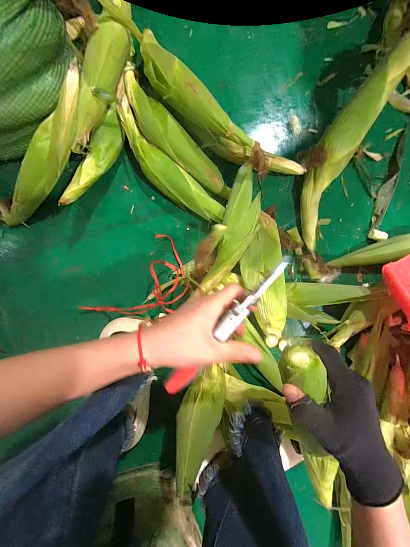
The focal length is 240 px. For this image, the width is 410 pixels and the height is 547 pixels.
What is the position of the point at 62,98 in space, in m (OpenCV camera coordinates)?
(-0.252, -0.309, 0.424)

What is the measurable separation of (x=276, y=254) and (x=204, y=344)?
278mm

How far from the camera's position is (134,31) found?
1.598 feet

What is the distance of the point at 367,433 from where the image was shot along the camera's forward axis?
23.0 centimetres

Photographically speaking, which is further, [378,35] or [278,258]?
[378,35]

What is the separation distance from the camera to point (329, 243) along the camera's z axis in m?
0.54

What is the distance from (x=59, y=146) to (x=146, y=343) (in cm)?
42.4

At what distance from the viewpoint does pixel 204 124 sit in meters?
0.44

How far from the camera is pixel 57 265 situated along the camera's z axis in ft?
1.74

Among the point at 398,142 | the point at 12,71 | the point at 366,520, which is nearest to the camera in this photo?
the point at 366,520

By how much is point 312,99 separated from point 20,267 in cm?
76.0

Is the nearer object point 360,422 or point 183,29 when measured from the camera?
point 360,422

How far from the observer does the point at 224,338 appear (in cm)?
24.2

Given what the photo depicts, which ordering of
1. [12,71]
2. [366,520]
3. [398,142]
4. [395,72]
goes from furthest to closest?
[398,142] > [395,72] > [12,71] > [366,520]

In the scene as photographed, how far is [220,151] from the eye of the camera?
0.49 meters

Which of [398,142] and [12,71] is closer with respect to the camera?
[12,71]

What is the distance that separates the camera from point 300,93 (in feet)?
1.79

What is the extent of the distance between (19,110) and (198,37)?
0.44m

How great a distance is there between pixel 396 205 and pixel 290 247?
0.26 meters

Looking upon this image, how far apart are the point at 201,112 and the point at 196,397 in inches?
19.17

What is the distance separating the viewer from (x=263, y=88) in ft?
1.80

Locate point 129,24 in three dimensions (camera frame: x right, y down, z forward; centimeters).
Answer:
(-15.0, -49.6, 47.7)

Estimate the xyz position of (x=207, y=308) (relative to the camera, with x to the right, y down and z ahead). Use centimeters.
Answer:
(0.2, 3.6, 25.2)
